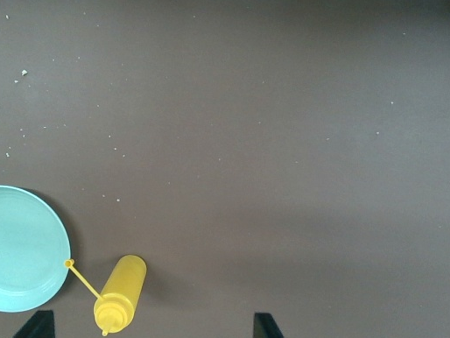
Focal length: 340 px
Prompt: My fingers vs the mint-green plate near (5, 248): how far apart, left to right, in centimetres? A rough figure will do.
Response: left by 26

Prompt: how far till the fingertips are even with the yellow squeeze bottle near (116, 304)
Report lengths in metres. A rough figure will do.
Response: 0.22

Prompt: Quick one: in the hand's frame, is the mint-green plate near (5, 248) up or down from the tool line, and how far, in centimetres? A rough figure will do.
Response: down by 6

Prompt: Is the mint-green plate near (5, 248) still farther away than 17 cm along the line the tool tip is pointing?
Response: Yes

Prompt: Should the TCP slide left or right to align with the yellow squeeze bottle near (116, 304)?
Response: left

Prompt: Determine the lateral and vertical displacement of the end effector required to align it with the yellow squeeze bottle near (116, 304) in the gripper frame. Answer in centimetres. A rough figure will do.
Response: left by 6, then down by 9

